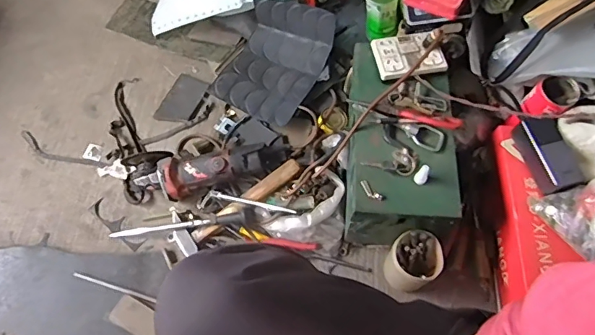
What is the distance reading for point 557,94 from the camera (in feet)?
2.510

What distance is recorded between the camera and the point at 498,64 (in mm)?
838

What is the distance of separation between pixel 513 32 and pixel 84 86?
0.824m

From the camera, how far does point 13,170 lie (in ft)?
2.861

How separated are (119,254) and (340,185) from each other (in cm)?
40.1

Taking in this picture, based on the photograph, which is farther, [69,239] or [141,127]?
[141,127]

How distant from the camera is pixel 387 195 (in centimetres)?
69.9

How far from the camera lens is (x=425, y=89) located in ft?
2.541

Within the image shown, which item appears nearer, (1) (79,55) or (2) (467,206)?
(2) (467,206)

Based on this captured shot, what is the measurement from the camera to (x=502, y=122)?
81.1 centimetres

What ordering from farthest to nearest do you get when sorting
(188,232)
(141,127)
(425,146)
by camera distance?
(141,127) > (188,232) > (425,146)

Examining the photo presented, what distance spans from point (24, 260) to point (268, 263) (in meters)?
0.608

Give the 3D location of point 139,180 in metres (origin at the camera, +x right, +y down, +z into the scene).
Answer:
(-0.274, 0.023, 0.814)

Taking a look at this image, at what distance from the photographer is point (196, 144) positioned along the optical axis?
90.4 cm

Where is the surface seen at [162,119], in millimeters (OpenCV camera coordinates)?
(-266, -95, 929)

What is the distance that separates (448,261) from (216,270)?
1.802 ft

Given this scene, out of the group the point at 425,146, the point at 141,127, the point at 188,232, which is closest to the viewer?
the point at 425,146

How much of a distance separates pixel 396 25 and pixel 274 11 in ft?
0.778

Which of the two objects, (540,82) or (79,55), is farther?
(79,55)

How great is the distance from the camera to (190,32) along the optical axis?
996mm

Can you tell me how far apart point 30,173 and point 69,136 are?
96mm

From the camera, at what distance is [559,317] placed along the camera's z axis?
0.281 meters

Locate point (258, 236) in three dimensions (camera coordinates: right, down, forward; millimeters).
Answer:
(-68, 119, 816)
